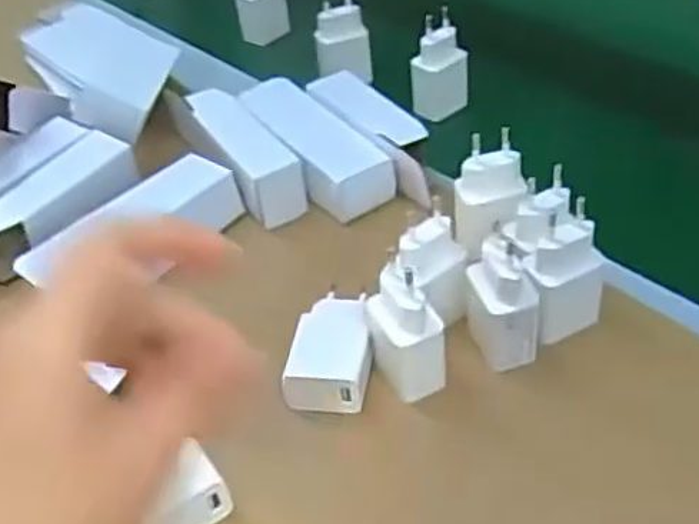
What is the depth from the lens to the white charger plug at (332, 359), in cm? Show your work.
Edge pixels: (329, 291), (329, 413)
Physical size parallel to the image plane ≈ 6.5 cm
Size in pixels = 413 − 291 = 122 px
Focal length ≈ 840 px
Distance from the camera = focal length × physical size / size in pixels = 840 × 6.5 / 122 = 44.8 cm
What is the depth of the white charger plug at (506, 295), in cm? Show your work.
Edge pixels: (500, 235), (503, 371)
Physical size parallel to the image plane ≈ 7.0 cm
Size in pixels = √((503 − 500)² + (371 − 235)²) = 136 px
Distance from the camera = focal length × physical size / size in pixels = 840 × 7.0 / 136 = 43.2 cm
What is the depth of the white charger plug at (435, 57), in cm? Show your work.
Edge pixels: (442, 6), (442, 121)
Physical size parallel to the image plane ≈ 8.8 cm
Size in pixels = 121 − 6 = 115 px
Distance from the camera = focal length × physical size / size in pixels = 840 × 8.8 / 115 = 64.3 cm
